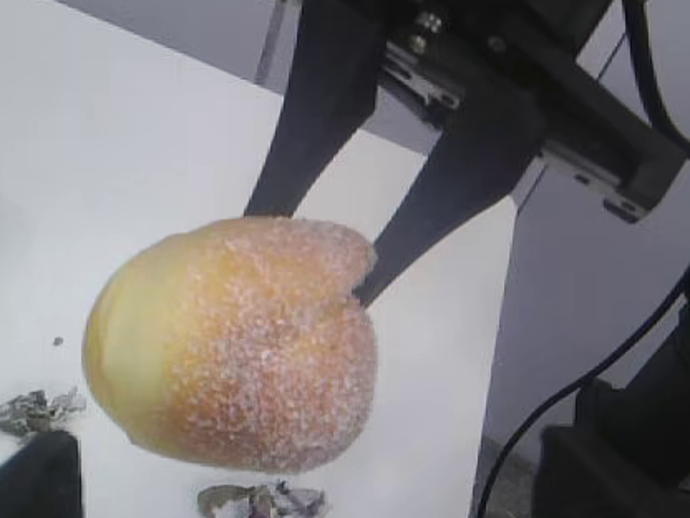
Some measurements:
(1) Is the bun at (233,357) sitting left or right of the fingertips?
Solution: left
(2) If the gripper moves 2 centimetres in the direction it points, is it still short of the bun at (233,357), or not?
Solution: yes
